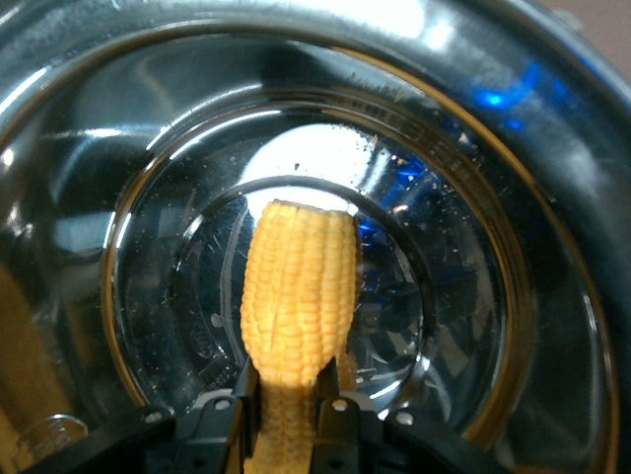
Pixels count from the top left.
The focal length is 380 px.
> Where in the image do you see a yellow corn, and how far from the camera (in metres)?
x=299, y=295, 0.13 m
